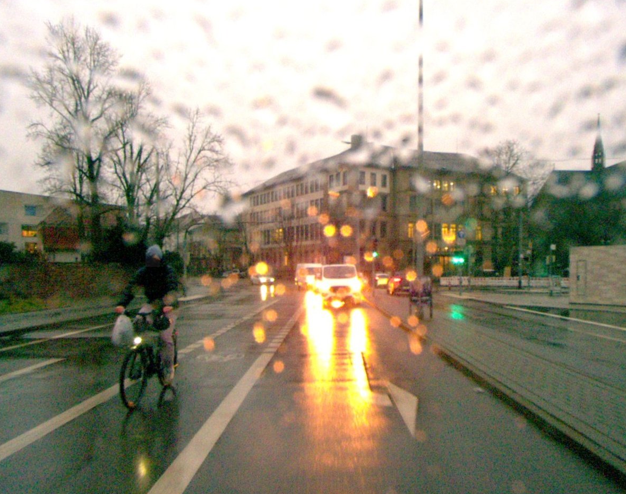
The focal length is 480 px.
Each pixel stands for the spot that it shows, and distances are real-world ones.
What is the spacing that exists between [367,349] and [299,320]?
23.2ft

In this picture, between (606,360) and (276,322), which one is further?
(606,360)

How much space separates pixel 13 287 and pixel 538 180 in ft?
197

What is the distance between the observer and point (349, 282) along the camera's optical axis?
75.5ft

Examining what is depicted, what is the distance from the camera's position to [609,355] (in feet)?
69.8

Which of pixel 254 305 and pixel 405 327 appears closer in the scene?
pixel 405 327

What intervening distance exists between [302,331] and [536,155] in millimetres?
65307

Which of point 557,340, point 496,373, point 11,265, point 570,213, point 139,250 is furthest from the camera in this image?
point 570,213

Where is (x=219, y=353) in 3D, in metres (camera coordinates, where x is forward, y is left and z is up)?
(10.31, 2.00, -2.31)

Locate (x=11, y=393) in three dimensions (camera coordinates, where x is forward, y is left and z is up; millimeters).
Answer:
(7157, 4457, -2185)

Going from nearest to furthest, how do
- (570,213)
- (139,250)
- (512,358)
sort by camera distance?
(512,358), (139,250), (570,213)

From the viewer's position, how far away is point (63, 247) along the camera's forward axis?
6510 centimetres

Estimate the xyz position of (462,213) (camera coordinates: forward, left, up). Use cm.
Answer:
(7324, -2282, 502)

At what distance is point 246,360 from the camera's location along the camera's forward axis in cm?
930

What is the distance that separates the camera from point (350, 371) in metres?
8.02

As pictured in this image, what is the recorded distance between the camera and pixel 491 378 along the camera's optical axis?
663cm

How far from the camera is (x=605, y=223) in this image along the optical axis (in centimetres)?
6984

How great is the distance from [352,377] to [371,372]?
501mm

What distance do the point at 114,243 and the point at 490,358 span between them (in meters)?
31.4

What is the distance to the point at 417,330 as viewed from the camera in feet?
40.3

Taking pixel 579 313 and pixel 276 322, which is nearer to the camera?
pixel 276 322

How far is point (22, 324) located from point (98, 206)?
90.5ft

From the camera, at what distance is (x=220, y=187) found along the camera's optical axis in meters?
39.3
